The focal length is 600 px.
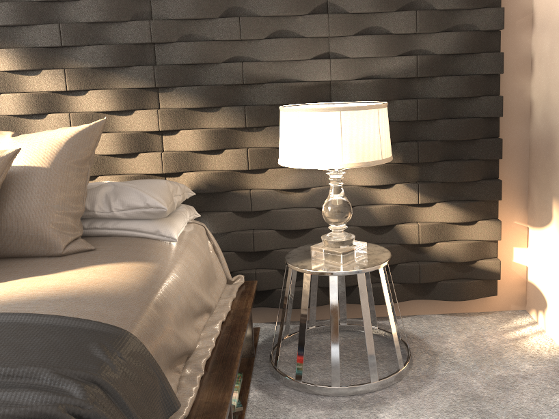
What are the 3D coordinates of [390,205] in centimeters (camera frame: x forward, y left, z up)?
(285, -53, 2)

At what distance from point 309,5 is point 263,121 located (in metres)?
0.57

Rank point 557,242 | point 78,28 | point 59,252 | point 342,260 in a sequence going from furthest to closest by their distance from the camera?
point 78,28 → point 557,242 → point 342,260 → point 59,252

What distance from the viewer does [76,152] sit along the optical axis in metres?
2.30

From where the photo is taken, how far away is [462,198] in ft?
9.38

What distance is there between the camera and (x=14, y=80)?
282 centimetres

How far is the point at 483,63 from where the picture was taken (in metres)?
2.70

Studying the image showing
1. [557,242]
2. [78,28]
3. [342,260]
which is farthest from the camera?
[78,28]

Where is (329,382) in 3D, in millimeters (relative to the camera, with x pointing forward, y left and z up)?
(2443, -204, -698)

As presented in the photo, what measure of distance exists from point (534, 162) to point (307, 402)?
1.54 m

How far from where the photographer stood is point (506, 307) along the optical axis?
119 inches

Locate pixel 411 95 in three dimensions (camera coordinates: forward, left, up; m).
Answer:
(2.77, -0.62, 0.54)

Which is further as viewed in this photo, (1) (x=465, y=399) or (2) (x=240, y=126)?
(2) (x=240, y=126)

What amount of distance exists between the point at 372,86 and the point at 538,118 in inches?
31.0

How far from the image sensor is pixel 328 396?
2.34 m

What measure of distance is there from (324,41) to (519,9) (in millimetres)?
925

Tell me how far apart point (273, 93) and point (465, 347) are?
4.73 feet

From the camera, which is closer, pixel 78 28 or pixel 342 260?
pixel 342 260

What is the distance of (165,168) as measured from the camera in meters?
2.84

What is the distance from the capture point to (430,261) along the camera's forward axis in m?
2.93

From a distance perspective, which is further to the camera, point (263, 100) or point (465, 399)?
point (263, 100)

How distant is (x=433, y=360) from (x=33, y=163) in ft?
5.82

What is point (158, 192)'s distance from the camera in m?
2.50
